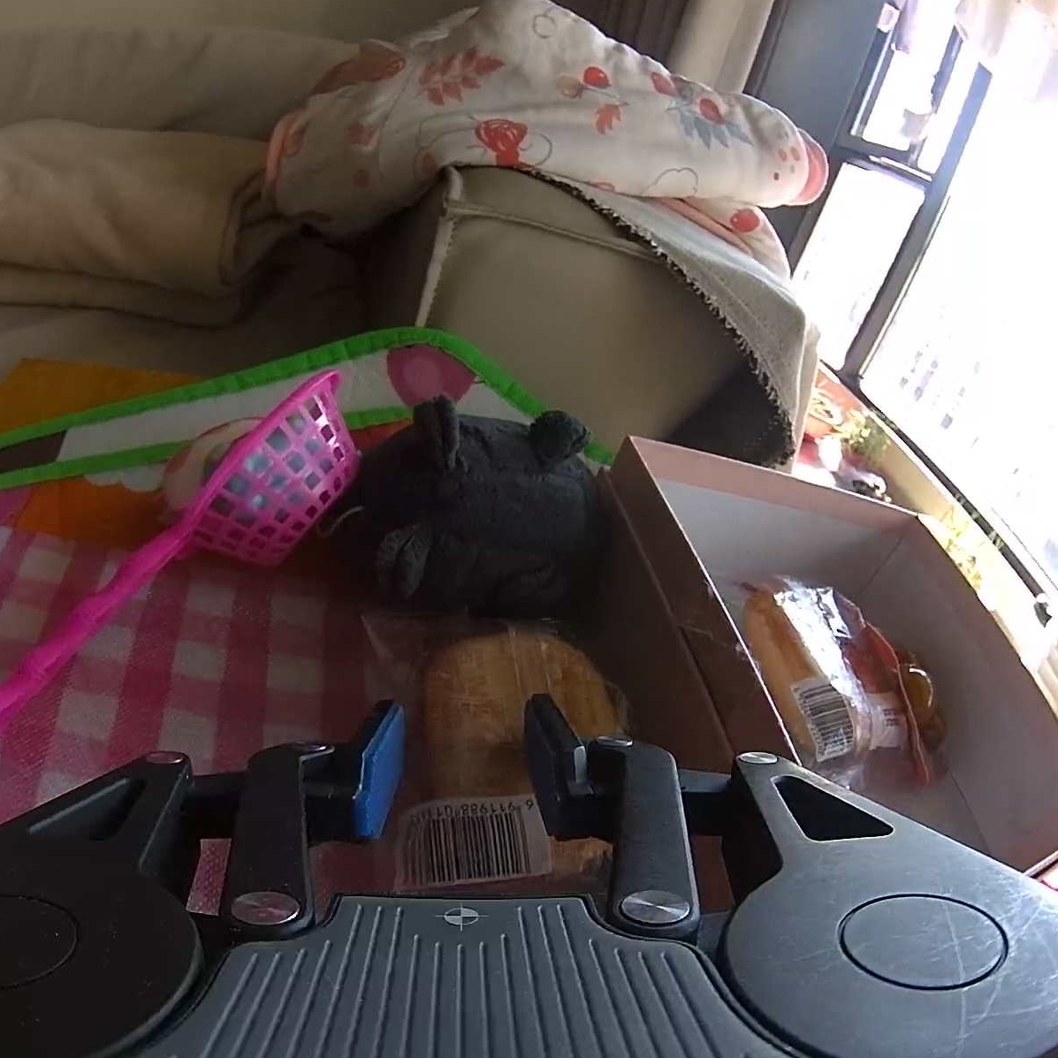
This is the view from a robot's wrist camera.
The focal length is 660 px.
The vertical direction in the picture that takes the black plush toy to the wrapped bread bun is down.
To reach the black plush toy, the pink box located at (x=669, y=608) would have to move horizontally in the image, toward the left.
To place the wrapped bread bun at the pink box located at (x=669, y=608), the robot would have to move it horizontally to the right in the image.
